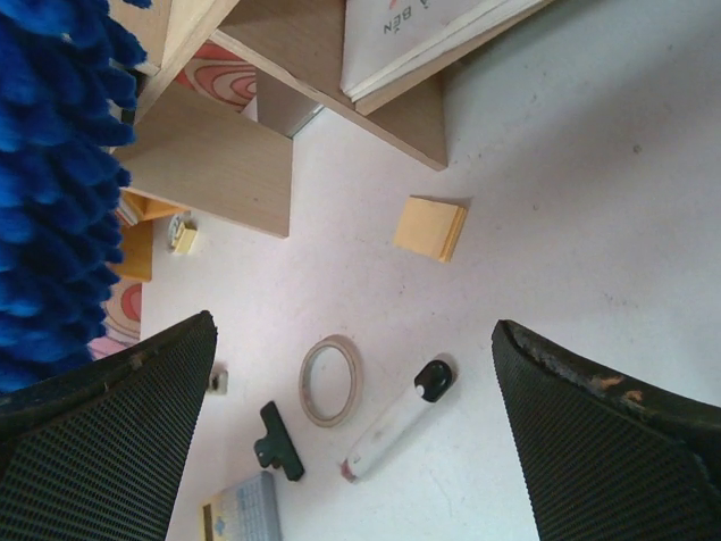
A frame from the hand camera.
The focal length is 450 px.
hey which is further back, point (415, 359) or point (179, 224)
point (179, 224)

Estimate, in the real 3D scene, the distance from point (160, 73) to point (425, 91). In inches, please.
9.4

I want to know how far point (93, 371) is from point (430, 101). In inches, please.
16.0

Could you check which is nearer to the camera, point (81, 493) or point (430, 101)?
point (81, 493)

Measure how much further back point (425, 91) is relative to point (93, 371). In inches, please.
13.3

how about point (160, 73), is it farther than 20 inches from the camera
no

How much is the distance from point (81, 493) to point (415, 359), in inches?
13.8

